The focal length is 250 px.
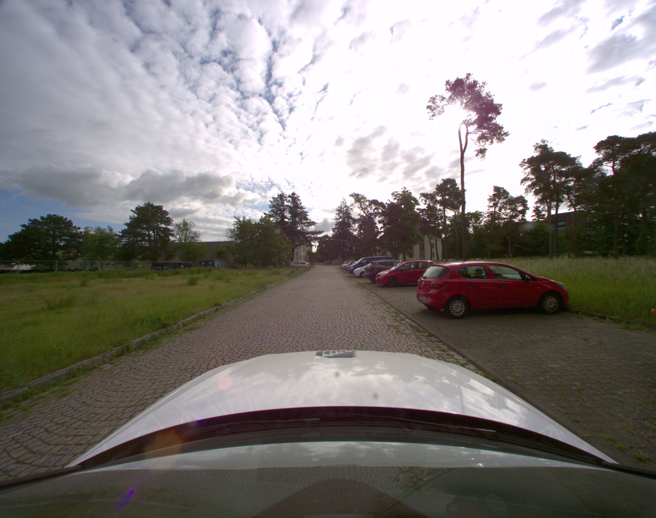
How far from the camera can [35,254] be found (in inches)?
2551

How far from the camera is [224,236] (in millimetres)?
46566

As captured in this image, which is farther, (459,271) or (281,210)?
(281,210)

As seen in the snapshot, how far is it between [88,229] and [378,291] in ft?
316

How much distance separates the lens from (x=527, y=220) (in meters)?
61.7

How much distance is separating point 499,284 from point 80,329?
10209mm

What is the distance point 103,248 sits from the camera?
226 ft

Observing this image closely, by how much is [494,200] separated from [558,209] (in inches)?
1061

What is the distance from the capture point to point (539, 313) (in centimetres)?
662

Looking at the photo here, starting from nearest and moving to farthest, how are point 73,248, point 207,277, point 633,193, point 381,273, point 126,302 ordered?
1. point 126,302
2. point 381,273
3. point 207,277
4. point 633,193
5. point 73,248

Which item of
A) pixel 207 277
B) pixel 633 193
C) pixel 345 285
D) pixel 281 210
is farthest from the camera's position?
pixel 281 210

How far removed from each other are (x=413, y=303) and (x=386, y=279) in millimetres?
5322

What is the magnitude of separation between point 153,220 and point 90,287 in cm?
6282

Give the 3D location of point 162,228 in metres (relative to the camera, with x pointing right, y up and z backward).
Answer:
(-49.80, 8.35, -71.97)

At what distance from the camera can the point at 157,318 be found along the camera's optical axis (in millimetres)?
6075

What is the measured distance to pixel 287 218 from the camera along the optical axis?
6602 centimetres

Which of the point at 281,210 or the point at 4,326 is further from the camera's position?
the point at 281,210

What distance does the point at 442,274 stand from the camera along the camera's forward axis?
22.3 feet

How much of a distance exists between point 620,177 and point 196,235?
9362cm

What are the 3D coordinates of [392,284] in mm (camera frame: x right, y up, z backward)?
(3414, -1537, -14066)

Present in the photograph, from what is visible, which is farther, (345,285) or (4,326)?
(345,285)

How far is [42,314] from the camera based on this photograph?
7582mm

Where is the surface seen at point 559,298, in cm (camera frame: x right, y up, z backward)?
(614, -110, -662)
